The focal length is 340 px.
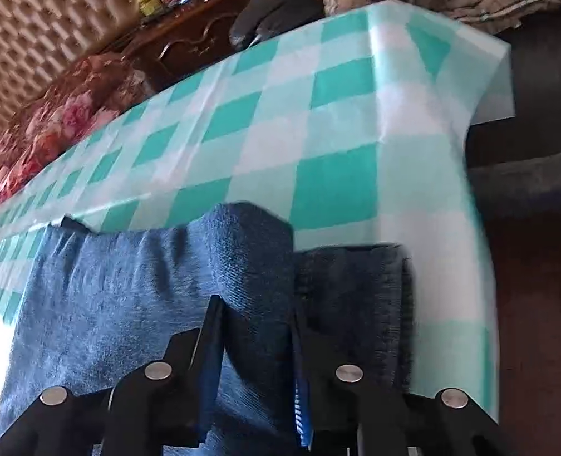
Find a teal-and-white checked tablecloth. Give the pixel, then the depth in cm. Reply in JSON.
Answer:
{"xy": [346, 165], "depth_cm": 20.5}

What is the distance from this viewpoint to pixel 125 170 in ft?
1.203

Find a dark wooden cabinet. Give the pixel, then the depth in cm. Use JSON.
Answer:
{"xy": [191, 42], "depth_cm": 92.8}

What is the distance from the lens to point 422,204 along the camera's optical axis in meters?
0.165

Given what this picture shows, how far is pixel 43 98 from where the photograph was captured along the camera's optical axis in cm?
129.0

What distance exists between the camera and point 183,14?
0.880 m

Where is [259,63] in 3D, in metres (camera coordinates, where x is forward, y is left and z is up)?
(0.349, 0.021, 0.180)

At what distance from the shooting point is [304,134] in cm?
24.1

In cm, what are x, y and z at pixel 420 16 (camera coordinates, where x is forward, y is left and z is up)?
(29.8, -15.4, 22.5)

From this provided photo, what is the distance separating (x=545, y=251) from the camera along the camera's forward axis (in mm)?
629

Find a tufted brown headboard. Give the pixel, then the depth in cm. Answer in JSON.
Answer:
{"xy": [46, 20], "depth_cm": 113.0}

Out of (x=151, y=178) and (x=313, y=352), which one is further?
(x=151, y=178)

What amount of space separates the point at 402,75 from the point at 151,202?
0.772ft

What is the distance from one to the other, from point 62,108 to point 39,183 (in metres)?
0.598

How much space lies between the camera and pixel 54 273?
0.786 ft

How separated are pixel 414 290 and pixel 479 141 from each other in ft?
1.501

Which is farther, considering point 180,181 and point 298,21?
point 298,21

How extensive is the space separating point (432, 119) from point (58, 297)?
0.296 metres

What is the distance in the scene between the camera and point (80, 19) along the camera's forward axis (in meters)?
1.151
